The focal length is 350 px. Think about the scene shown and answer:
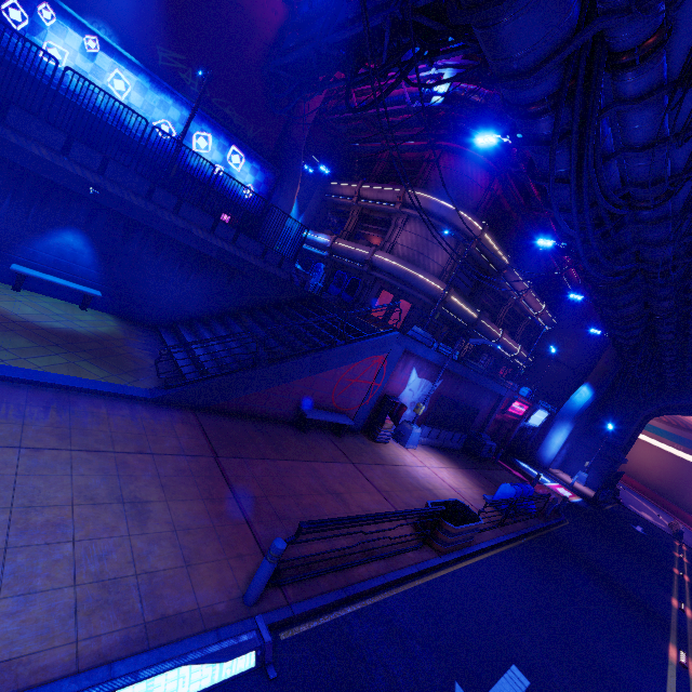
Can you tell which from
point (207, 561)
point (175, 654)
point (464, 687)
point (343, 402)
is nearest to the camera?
point (175, 654)

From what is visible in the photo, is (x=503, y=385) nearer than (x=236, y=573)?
No

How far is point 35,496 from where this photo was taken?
16.9 ft

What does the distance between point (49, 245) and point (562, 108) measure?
1514cm

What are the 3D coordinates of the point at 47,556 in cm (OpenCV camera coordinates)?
(-387, 272, 448)

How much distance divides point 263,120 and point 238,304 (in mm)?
12024

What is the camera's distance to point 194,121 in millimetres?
17875

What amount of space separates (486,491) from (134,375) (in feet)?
49.8

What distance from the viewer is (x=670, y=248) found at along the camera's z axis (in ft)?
40.0

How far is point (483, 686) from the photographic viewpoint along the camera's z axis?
6.15 m

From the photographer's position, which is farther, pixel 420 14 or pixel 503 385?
pixel 503 385

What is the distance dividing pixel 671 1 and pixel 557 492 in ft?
87.8

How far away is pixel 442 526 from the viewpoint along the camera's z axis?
9039 mm

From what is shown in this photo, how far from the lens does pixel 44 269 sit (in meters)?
11.8

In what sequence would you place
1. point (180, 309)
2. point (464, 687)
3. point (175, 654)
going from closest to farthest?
1. point (175, 654)
2. point (464, 687)
3. point (180, 309)

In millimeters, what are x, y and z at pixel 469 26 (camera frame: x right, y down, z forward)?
(3645, -9408, 10188)

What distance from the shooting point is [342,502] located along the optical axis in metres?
9.15

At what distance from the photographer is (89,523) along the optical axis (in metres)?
5.17

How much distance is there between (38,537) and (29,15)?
64.4 ft

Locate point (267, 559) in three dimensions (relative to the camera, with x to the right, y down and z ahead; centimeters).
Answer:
(-116, 317, 513)

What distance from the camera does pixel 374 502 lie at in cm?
1000

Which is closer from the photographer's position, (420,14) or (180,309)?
(420,14)

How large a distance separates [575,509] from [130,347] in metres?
26.7
